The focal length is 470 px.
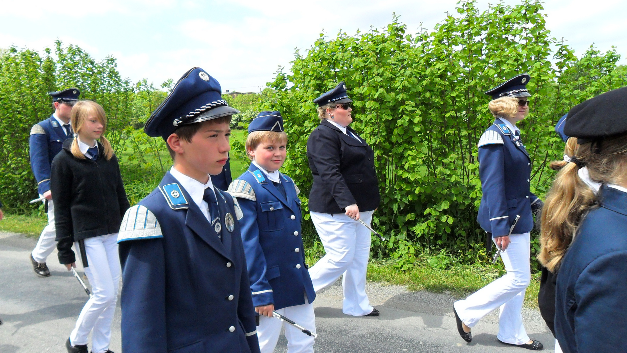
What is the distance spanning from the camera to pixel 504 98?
4129 millimetres

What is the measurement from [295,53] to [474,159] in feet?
9.06

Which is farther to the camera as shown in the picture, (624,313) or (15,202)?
(15,202)

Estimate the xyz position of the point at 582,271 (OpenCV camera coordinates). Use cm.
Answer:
(75, 27, 132)

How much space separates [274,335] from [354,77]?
3596mm

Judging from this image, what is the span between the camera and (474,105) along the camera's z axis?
5.64m

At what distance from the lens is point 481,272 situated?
5.66 m

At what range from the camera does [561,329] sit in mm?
1546

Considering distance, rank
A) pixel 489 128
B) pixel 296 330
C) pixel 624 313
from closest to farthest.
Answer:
pixel 624 313, pixel 296 330, pixel 489 128

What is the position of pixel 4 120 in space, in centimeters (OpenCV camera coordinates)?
(-647, -117, 980)

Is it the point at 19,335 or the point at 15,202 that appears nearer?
the point at 19,335

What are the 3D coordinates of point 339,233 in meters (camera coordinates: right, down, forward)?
(0.25, 0.56, 4.57)

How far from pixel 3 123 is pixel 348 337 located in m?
9.19

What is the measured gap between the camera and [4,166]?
10.1 metres

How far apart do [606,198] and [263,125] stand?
2321 millimetres

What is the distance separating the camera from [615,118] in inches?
53.9

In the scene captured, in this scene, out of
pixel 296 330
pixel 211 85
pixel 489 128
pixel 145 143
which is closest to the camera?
pixel 211 85

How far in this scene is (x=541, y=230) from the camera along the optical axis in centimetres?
179

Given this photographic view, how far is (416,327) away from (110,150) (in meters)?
3.25

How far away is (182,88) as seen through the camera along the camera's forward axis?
1.84 meters

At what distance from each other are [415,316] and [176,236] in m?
3.46

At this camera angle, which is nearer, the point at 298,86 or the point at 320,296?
the point at 320,296

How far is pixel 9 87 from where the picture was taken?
974 centimetres
